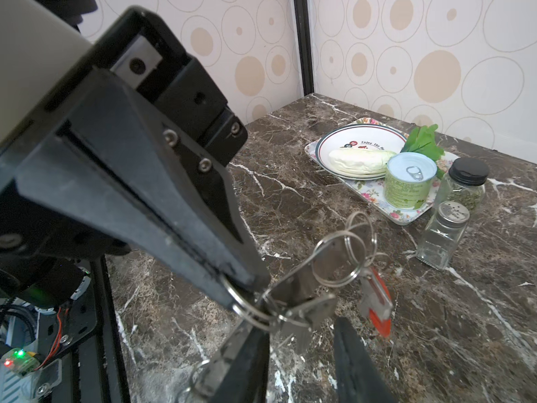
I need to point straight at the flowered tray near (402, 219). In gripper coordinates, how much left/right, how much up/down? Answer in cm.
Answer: right: 17.3 centimeters and down: 10.7 centimeters
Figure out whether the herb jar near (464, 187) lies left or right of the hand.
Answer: right
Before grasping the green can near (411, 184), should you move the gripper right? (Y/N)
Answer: Y
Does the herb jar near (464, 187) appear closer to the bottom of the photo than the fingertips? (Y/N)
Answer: N
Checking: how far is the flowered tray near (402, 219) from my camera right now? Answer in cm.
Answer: approximately 37.9 centimeters
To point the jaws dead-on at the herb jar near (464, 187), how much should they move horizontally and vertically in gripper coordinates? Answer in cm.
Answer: right: 21.5 centimeters and down: 3.1 centimeters
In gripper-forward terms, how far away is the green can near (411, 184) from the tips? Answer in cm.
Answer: approximately 26.6 centimeters
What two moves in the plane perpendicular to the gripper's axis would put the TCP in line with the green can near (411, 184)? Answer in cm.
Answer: right: 17.5 centimeters and down: 5.0 centimeters
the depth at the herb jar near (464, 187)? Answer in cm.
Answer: approximately 29.7 centimeters
